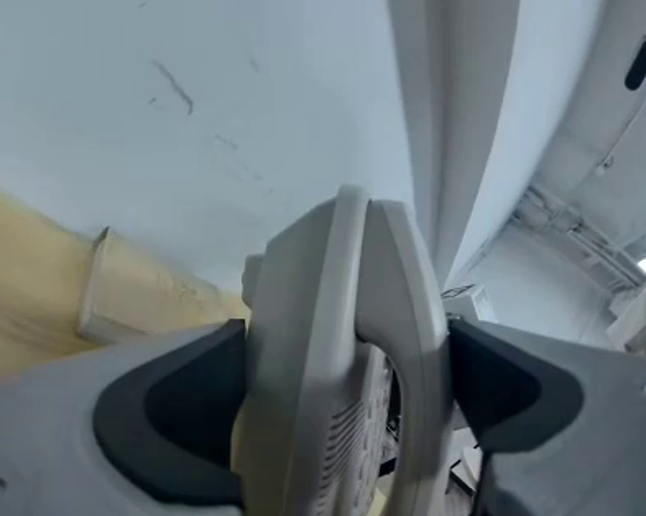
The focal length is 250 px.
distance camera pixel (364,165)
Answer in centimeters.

From where the picture was taken, pixel (364,165) is about 55.5 centimeters away.

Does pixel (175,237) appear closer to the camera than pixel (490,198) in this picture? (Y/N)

Y.

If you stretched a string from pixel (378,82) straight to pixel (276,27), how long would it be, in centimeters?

The vector from pixel (378,82) to pixel (276,27) has a length of 23.7 centimeters.

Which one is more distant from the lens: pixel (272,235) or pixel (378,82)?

Of the pair pixel (272,235) and pixel (378,82), the one farther out is pixel (272,235).

